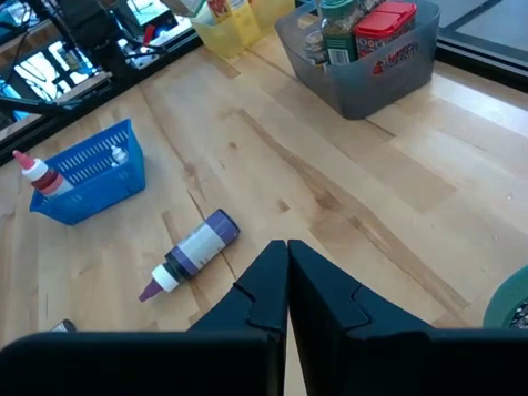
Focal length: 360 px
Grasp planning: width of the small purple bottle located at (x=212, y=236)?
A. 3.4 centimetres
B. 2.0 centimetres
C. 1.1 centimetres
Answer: A
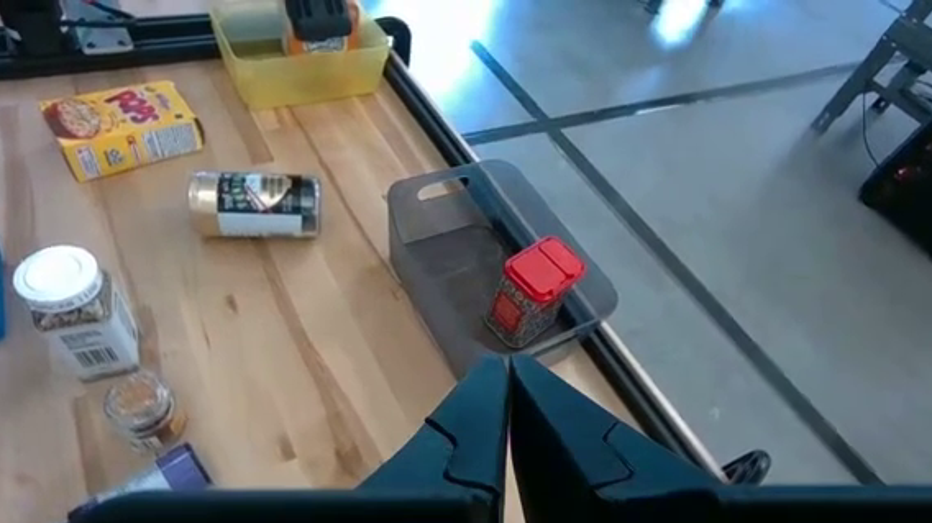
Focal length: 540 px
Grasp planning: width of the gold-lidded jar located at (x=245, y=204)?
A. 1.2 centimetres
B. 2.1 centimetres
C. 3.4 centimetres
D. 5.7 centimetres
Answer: D
